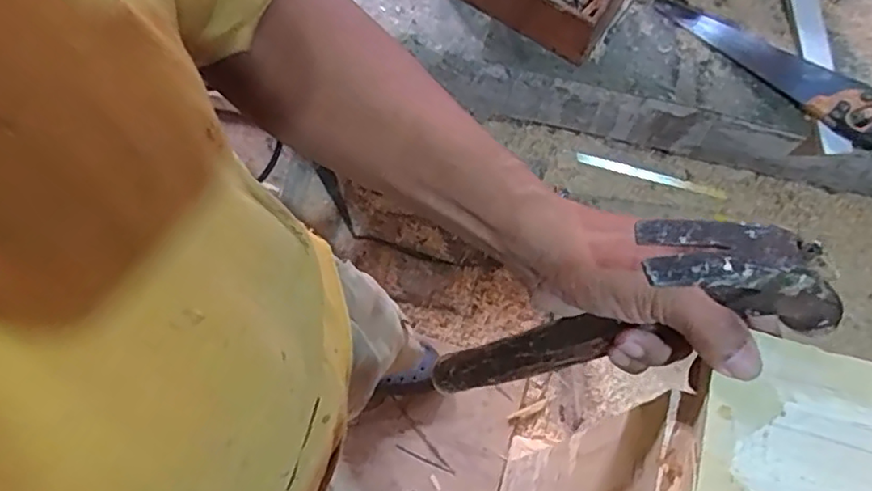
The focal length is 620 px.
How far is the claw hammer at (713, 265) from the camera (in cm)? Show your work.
Edge pixels: (431, 373), (842, 306)
Actual span parallel to the image plane ~ 23.0 cm
Span in pixels = sqrt((842 - 431)**2 + (373 - 306)**2) = 416 px
Distance = focal length * actual span / span in pixels = 620 * 23.0 / 416 = 34.3 cm
